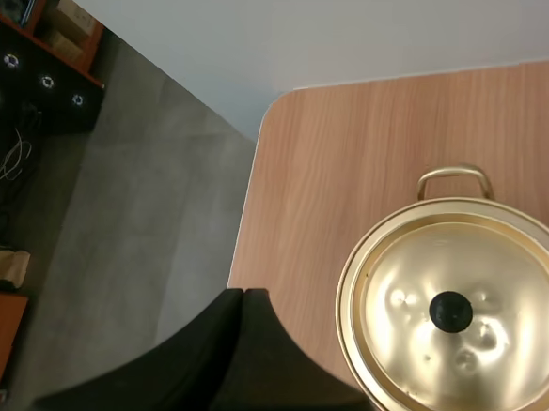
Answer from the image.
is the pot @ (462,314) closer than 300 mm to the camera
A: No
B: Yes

B

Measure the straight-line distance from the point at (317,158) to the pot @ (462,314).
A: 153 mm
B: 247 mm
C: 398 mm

B

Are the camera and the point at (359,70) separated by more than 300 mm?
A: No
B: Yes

B

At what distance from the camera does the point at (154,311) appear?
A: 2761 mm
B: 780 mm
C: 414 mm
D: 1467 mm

D

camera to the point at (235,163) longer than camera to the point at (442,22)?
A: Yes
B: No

A

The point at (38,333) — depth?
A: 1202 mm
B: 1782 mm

B

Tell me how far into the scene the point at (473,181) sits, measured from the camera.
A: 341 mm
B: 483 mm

A

